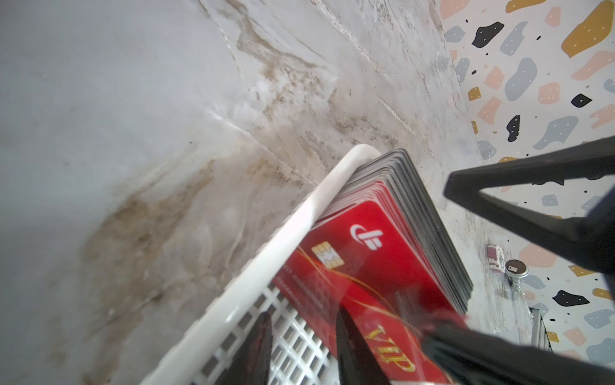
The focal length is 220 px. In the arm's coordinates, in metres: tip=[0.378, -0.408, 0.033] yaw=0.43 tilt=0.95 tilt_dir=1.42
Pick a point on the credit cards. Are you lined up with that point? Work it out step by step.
Credit cards: pixel (372, 252)
Going straight down, the gripper lands at: (290, 318)
Error right in the image: about 0.007 m
Error up in the image: about 0.027 m
Image right, in the arm's axes = (cos(yaw), sin(yaw)) = (cos(0.43), sin(0.43)) = (0.909, 0.417)
Image up, in the arm's axes = (-sin(yaw), cos(yaw)) = (-0.417, 0.909)
Move = error right * image right + error up * image up = 0.007 * (0.909, 0.417) + 0.027 * (-0.417, 0.909) = (-0.005, 0.027) m
New position = tip + move = (0.378, -0.408) + (-0.005, 0.027) = (0.373, -0.381) m
Distance to move = sqrt((-0.005)^2 + 0.027^2) = 0.027 m
Lined up (within 0.02 m)? 0.027 >= 0.02, so no
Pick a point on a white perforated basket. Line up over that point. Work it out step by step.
White perforated basket: pixel (283, 233)
Going straight down, the gripper lands at: (290, 318)
Error right in the image: about -0.027 m
Error up in the image: about 0.031 m
Image right, in the arm's axes = (cos(yaw), sin(yaw)) = (cos(0.43), sin(0.43)) = (0.909, 0.417)
Image up, in the arm's axes = (-sin(yaw), cos(yaw)) = (-0.417, 0.909)
Move = error right * image right + error up * image up = -0.027 * (0.909, 0.417) + 0.031 * (-0.417, 0.909) = (-0.037, 0.017) m
New position = tip + move = (0.378, -0.408) + (-0.037, 0.017) = (0.341, -0.391) m
Distance to move = sqrt((-0.037)^2 + 0.017^2) = 0.041 m
Already lined up (within 0.02 m)? 0.041 >= 0.02, so no
